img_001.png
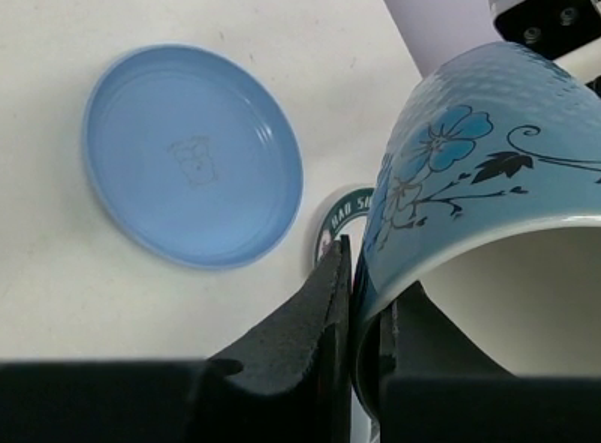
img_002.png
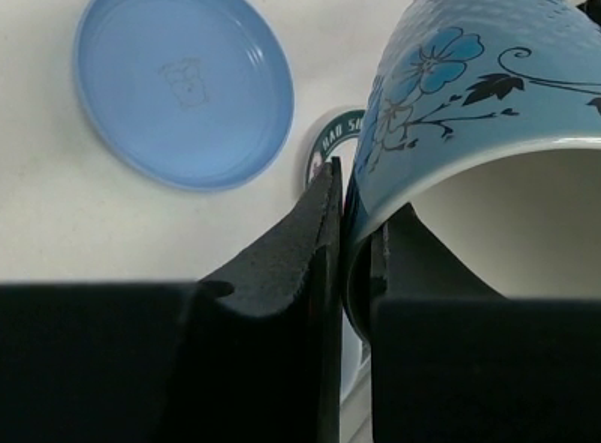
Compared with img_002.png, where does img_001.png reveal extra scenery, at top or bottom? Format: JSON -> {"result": "top"}
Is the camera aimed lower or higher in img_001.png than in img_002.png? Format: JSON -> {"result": "higher"}
